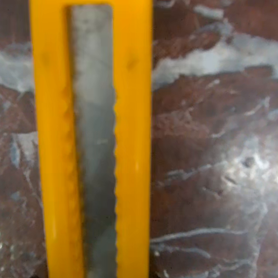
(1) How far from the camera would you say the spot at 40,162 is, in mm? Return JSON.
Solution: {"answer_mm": 72}
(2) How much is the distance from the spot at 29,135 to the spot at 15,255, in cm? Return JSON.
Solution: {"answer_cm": 4.2}
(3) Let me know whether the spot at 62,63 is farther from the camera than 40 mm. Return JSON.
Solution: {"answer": true}
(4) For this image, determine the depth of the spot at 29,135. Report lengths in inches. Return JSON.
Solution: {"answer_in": 3.0}
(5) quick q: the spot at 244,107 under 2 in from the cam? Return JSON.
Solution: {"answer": false}
